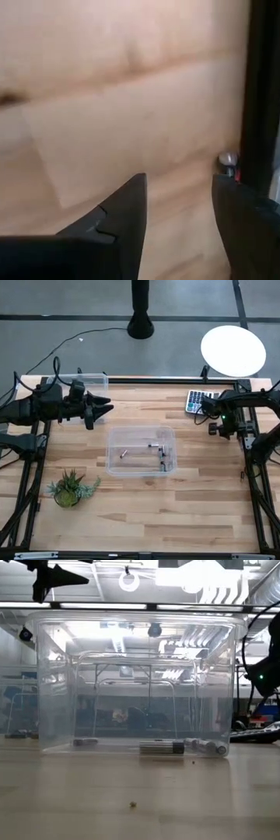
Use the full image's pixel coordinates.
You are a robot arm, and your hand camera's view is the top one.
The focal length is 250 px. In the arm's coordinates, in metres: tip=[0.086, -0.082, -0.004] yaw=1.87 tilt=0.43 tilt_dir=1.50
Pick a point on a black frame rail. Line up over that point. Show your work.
Black frame rail: at (271, 93)
Going straight down, the gripper lands at: (175, 173)
Error right in the picture ~ 0.036 m
Error up in the picture ~ 0.037 m
Picture right, in the arm's axes = (cos(yaw), sin(yaw)) = (cos(1.87), sin(1.87)) = (-0.295, 0.956)
Picture up, in the arm's axes = (-sin(yaw), cos(yaw)) = (-0.956, -0.295)
Move = error right * picture right + error up * picture up = 0.036 * (-0.295, 0.956) + 0.037 * (-0.956, -0.295) = (-0.046, 0.024) m
Target = tip + move = (0.086, -0.082) + (-0.046, 0.024) = (0.040, -0.058) m
Distance to move = sqrt((-0.046)**2 + 0.024**2) = 0.052 m
Lined up already (within 0.02 m)? 0.052 >= 0.02, so no
